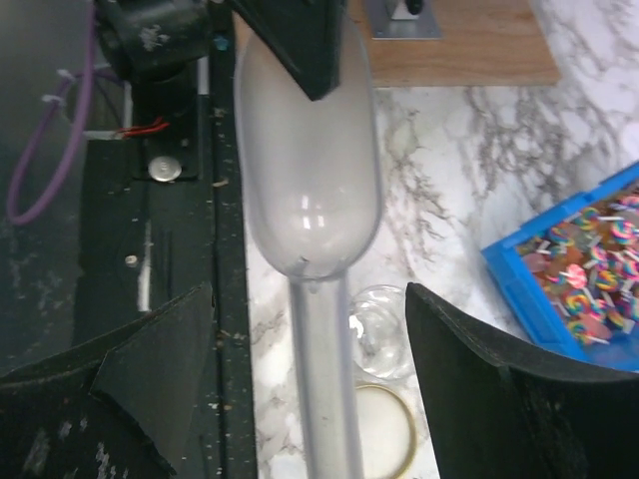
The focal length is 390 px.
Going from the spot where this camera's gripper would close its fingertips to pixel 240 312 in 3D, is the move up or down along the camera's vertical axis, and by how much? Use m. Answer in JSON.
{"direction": "down", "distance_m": 0.049}

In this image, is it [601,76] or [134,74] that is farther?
[601,76]

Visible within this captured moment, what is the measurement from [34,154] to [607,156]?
69.0 centimetres

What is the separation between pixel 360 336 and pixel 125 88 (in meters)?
0.373

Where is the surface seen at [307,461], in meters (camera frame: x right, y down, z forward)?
(-0.007, 0.099, 0.175)

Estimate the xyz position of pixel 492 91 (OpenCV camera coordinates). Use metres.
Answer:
(0.231, -0.205, 0.527)

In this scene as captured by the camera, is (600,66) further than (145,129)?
Yes

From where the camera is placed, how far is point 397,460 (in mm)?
355

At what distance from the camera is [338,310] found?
16.1 cm

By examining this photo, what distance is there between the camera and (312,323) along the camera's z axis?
0.160 meters

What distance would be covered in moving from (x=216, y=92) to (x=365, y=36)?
0.206 m

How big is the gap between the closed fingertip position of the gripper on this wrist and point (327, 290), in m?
0.013

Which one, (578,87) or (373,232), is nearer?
(373,232)

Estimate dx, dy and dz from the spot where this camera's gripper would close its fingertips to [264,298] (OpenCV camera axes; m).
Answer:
(-0.051, 0.036, 0.233)

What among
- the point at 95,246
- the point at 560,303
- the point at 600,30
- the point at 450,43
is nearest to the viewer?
the point at 95,246

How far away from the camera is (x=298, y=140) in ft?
0.560

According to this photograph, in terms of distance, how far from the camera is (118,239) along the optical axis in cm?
37.4

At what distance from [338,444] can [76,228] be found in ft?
1.091

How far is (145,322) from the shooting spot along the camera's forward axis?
0.342ft

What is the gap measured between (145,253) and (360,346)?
0.227m

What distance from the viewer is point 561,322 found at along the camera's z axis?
36.8 cm

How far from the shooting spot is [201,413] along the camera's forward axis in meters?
0.341

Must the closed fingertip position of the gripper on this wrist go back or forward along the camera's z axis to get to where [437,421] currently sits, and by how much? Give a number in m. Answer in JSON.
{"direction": "back", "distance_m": 0.043}

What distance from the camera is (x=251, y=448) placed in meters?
0.341

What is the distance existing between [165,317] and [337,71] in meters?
0.118

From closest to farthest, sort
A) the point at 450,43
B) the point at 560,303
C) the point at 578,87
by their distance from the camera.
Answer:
the point at 560,303, the point at 450,43, the point at 578,87

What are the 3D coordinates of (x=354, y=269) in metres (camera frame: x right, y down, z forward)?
(0.034, 0.029, 0.409)
